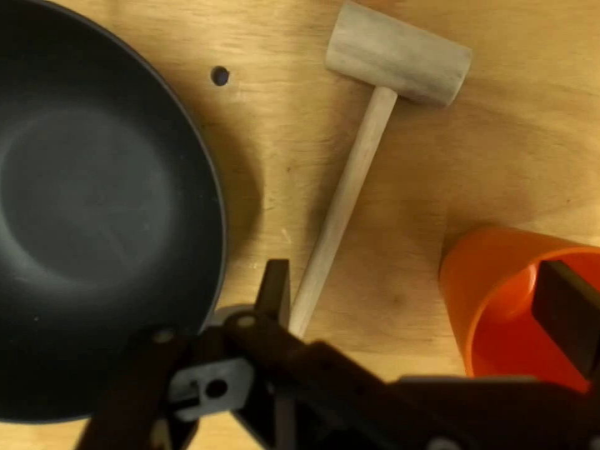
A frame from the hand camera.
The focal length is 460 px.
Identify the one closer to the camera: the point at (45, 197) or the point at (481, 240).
point at (481, 240)

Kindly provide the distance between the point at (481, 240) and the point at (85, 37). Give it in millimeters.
192

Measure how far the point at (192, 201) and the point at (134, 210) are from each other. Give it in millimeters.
37

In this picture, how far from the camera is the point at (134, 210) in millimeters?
253

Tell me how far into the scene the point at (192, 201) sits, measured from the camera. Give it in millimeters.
239

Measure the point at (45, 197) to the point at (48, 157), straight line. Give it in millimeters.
21

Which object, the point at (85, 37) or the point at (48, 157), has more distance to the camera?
point at (48, 157)

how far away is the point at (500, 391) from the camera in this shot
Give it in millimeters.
90

